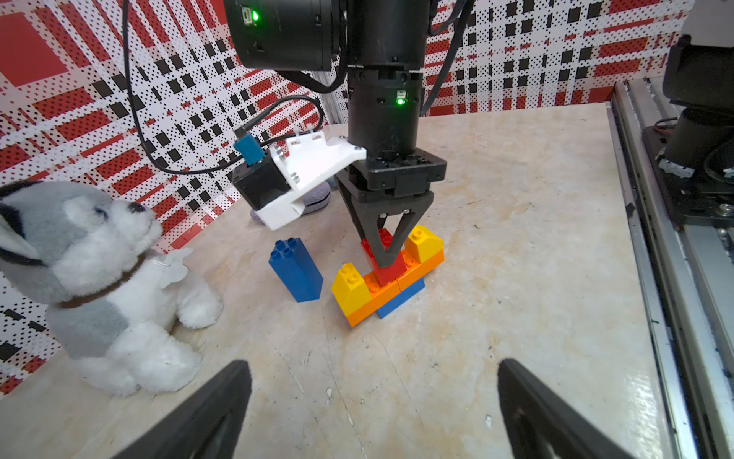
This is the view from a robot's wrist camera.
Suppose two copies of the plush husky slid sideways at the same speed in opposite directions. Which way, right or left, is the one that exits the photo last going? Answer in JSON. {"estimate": "right"}
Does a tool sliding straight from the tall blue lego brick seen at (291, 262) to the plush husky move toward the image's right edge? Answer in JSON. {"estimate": "no"}
